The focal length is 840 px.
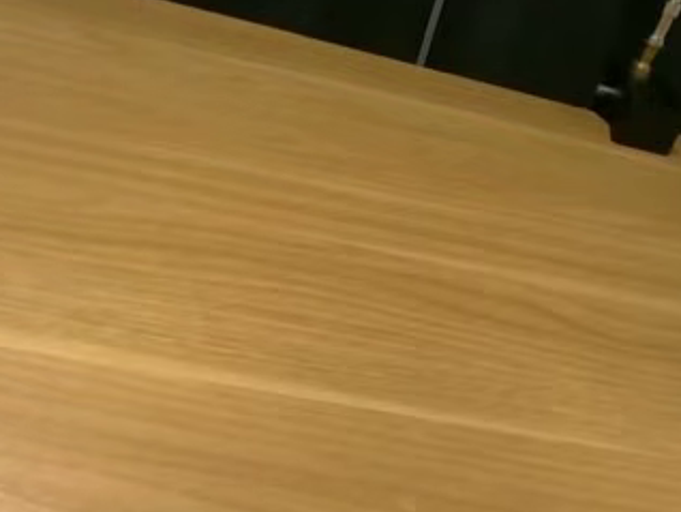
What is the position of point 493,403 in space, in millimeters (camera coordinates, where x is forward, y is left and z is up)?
(338, -62, -60)

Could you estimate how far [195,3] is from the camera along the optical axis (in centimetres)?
65.7

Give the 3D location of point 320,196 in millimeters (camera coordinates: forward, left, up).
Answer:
(432, 10, 30)

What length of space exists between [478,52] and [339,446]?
0.456 m

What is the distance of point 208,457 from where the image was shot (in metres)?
0.278

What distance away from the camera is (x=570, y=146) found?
22.27 inches

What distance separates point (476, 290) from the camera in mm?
400

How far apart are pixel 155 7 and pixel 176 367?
1.121ft

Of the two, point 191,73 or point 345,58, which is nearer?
point 191,73

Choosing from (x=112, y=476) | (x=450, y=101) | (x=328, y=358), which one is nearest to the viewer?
(x=112, y=476)

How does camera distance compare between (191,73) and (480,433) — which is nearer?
(480,433)

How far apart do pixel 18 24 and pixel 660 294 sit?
39.3cm

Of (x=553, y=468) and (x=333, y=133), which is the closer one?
(x=553, y=468)

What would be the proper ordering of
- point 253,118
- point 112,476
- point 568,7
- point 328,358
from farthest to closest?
point 568,7
point 253,118
point 328,358
point 112,476

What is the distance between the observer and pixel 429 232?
43.0cm

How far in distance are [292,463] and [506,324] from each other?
14.0cm

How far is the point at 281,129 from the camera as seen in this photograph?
1.565ft

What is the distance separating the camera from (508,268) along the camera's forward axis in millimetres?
422

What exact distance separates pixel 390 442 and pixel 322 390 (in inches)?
1.31

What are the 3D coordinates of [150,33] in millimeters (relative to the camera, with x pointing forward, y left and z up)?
(535, 118, 139)

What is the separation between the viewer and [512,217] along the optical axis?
1.531ft

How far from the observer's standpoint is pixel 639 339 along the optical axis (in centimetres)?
40.2

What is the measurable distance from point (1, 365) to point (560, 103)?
469 millimetres
